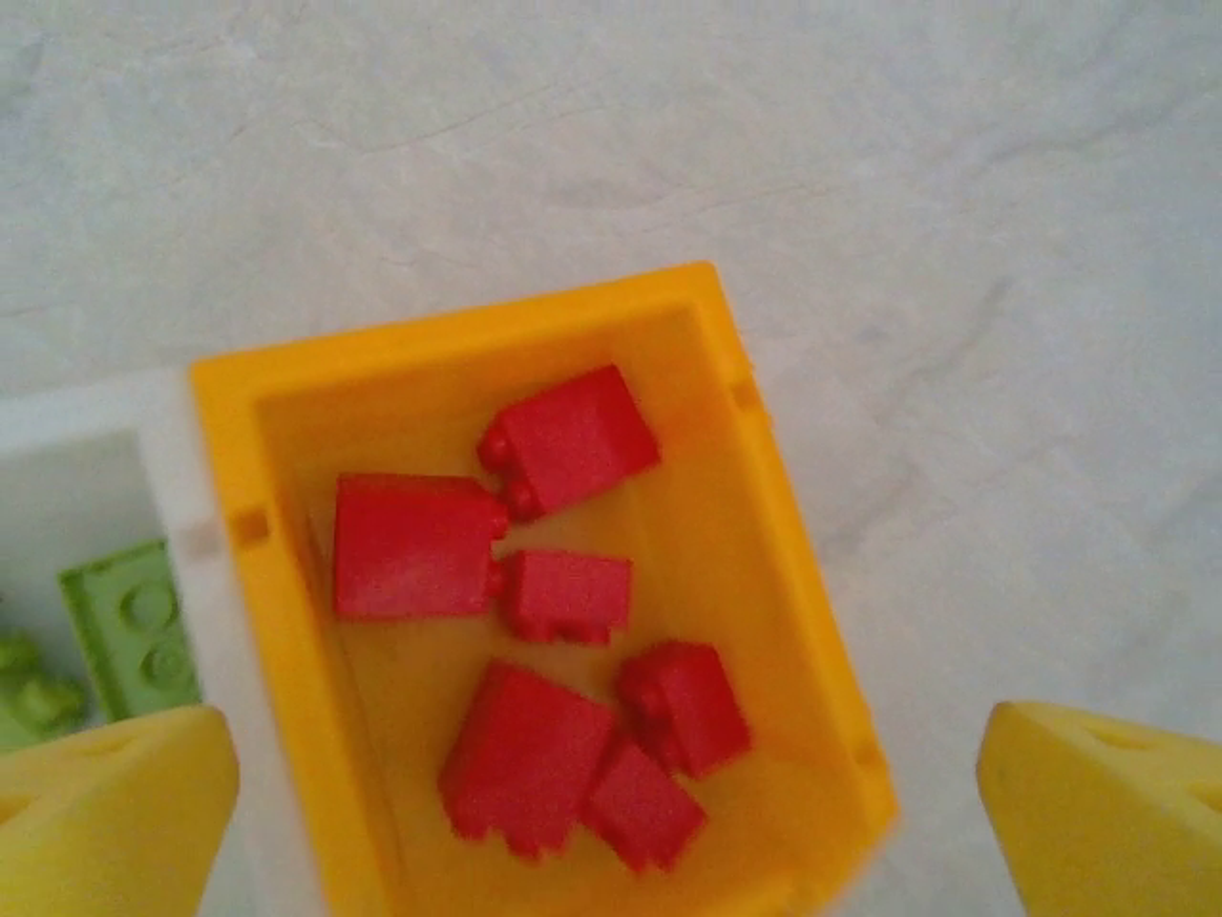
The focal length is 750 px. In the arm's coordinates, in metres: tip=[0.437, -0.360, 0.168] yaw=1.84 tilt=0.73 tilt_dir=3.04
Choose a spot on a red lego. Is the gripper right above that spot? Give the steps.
Red lego: pixel (566, 444)
Where the gripper would land: (458, 676)
Error right in the picture ≈ 0.023 m
Error up in the picture ≈ 0.064 m
Picture right, in the arm's axes = (cos(yaw), sin(yaw)) = (cos(1.84), sin(1.84)) = (-0.266, 0.964)
Picture up, in the arm's axes = (-sin(yaw), cos(yaw)) = (-0.964, -0.266)
Move = error right · picture right + error up · picture up = 0.023 · (-0.266, 0.964) + 0.064 · (-0.964, -0.266) = (-0.068, 0.005) m
Target = tip + move = (0.437, -0.360) + (-0.068, 0.005) = (0.369, -0.355) m
Distance to move = √((-0.068)² + 0.005²) = 0.068 m
Lined up (within 0.02 m)? 0.068 ≥ 0.02, so no
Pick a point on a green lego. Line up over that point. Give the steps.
Green lego: pixel (121, 597)
Where the gripper would land: (458, 676)
Error right in the picture ≈ -0.087 m
Error up in the picture ≈ 0.022 m
Picture right, in the arm's axes = (cos(yaw), sin(yaw)) = (cos(1.84), sin(1.84)) = (-0.266, 0.964)
Picture up, in the arm's axes = (-sin(yaw), cos(yaw)) = (-0.964, -0.266)
Move = error right · picture right + error up · picture up = -0.087 · (-0.266, 0.964) + 0.022 · (-0.964, -0.266) = (0.002, -0.090) m
Target = tip + move = (0.437, -0.360) + (0.002, -0.090) = (0.439, -0.450) m
Distance to move = √(0.002² + (-0.090)²) = 0.090 m
Lined up already (within 0.02 m)? 0.090 ≥ 0.02, so no
